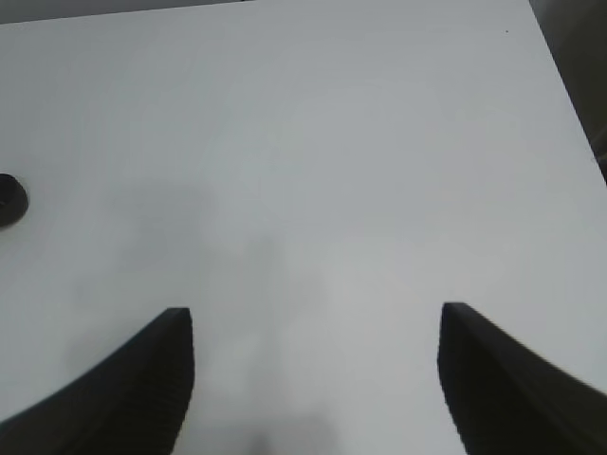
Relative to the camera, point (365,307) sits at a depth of 14.5 inches.
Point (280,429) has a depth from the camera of 12.6 inches.
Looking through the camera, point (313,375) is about 13.4 inches away.
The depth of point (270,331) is 14.1 inches.
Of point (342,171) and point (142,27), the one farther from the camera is point (142,27).
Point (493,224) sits 16.0 inches from the camera.
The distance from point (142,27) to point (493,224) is 18.3 inches.
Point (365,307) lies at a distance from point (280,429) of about 4.2 inches.
